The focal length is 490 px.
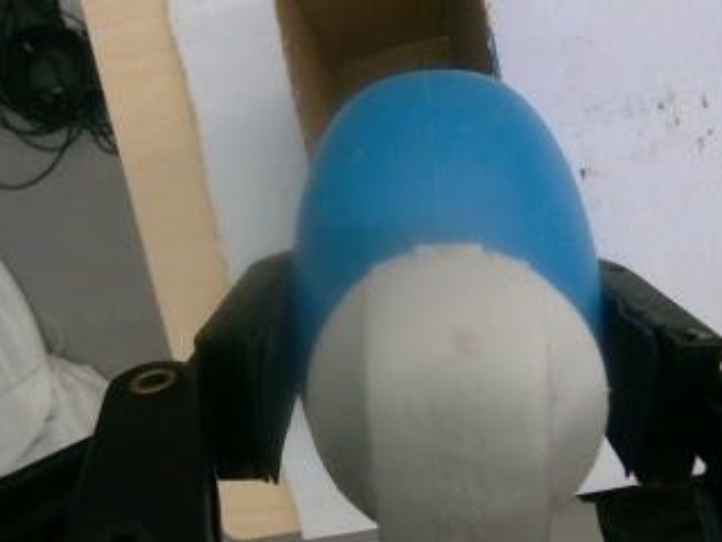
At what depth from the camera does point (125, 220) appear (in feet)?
3.934

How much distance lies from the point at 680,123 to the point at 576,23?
111 mm

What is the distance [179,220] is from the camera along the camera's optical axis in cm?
45.5

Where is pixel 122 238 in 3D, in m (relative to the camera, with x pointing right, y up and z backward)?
(-0.570, 0.079, -1.204)

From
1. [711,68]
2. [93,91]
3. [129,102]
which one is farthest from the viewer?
[93,91]

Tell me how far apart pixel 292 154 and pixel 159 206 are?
0.138 metres

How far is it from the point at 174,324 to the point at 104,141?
91.4 centimetres

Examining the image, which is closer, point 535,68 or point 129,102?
point 535,68

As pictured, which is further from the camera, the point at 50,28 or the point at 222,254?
the point at 50,28

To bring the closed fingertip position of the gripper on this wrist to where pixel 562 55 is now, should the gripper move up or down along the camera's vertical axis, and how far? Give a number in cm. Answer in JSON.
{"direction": "up", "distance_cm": 17.6}

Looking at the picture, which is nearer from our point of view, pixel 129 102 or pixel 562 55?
pixel 562 55

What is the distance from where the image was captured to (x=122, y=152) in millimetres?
464

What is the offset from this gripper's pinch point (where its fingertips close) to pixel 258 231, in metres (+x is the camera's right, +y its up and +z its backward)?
(-0.104, 0.042, -0.317)

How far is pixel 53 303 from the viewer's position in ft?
4.076

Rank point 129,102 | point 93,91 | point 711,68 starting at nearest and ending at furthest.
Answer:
1. point 711,68
2. point 129,102
3. point 93,91

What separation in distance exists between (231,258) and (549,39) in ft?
1.043

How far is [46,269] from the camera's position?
1.242m

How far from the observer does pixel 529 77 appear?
1.242 ft

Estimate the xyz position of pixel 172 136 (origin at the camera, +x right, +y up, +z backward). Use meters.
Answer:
(-0.170, 0.121, -0.450)

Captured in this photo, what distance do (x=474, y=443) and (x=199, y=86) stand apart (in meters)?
0.445

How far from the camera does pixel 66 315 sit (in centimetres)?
123.8

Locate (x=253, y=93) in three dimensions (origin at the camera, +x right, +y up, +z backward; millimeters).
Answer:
(-91, 152, -424)

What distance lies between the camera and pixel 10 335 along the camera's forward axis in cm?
121.0

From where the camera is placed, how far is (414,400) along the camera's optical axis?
2.27 inches

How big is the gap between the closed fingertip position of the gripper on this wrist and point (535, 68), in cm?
33.6

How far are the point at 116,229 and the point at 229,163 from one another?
2.974 feet

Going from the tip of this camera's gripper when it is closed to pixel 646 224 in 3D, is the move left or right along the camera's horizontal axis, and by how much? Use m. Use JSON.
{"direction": "right", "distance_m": 0.209}
